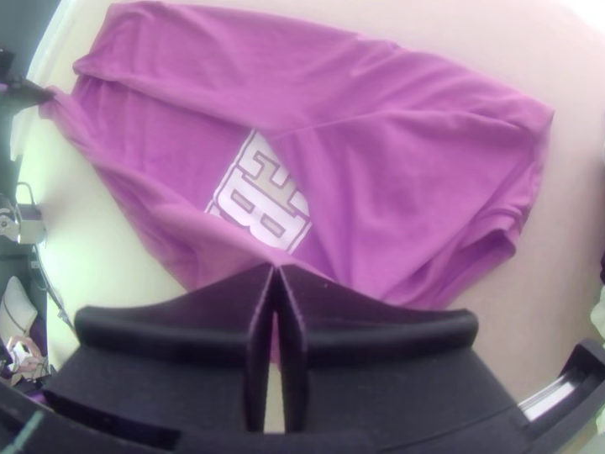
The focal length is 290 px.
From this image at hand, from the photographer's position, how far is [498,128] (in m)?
0.157

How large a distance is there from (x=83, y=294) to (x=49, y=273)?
16.9 cm

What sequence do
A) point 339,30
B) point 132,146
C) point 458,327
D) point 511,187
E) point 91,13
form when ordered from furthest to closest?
point 91,13, point 132,146, point 339,30, point 511,187, point 458,327

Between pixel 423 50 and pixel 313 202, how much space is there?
142mm

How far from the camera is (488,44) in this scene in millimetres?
166

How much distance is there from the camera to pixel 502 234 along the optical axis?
162 mm

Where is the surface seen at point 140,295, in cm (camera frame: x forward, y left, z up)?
(29.8, 18.9, -8.7)

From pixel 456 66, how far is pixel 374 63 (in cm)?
6.4

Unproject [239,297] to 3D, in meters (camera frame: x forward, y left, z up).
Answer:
(0.065, 0.014, -0.017)

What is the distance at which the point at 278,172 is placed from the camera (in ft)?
0.760

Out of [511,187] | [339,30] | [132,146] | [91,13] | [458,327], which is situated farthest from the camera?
[91,13]

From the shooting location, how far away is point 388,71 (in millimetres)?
181

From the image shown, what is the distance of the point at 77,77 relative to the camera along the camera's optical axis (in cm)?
34.5

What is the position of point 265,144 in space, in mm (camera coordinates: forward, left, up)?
(234, 31, 69)

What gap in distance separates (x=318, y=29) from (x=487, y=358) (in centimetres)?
31.1

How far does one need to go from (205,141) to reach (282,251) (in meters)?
0.129

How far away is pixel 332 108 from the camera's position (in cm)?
20.1

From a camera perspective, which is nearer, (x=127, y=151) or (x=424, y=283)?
(x=424, y=283)

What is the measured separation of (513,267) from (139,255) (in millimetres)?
368

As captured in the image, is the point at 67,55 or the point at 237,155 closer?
the point at 237,155

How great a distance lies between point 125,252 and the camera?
304mm

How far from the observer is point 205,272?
0.775 feet

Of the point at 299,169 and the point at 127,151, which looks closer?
the point at 299,169
